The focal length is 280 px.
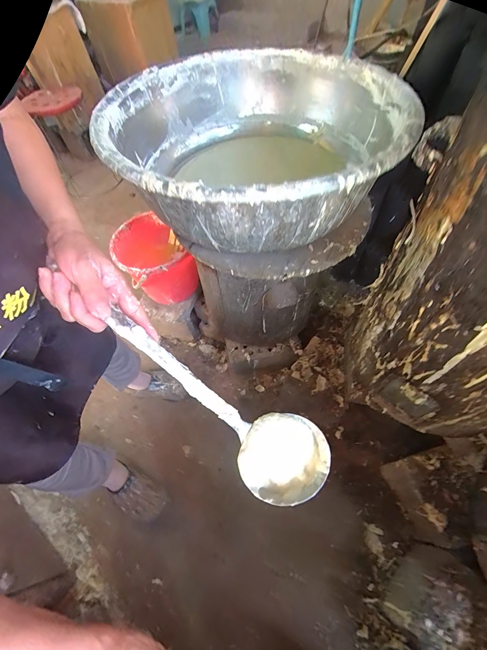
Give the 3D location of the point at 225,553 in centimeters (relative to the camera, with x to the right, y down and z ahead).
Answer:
(-4.9, 62.3, 77.2)

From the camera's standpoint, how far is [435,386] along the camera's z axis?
0.504 metres

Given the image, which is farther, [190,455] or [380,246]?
[380,246]

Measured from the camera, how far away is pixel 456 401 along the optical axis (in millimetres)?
496

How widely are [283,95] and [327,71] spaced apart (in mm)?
111

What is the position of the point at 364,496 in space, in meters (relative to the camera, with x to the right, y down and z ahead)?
(0.352, 0.500, 0.825)

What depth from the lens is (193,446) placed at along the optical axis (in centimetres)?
90.7

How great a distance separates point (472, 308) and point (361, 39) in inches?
74.53

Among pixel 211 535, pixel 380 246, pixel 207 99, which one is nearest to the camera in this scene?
pixel 207 99

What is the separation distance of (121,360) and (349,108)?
0.833 metres

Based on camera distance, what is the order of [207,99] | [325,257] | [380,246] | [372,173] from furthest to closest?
[380,246], [207,99], [325,257], [372,173]

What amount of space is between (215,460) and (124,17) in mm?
2525

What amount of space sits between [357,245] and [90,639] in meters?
0.693

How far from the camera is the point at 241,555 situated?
2.510 ft

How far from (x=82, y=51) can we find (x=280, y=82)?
160.5 centimetres

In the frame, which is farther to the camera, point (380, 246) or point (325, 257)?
point (380, 246)

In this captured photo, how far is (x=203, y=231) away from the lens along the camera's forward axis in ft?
1.602

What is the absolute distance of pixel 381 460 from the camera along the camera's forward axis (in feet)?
2.785

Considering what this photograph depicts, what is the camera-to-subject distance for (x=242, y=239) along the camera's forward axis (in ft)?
1.584

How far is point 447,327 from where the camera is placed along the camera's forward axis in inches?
16.35

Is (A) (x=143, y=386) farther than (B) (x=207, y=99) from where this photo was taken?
Yes

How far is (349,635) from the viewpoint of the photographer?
2.228ft

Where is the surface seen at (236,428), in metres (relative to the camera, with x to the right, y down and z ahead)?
(-0.008, 0.116, 0.319)
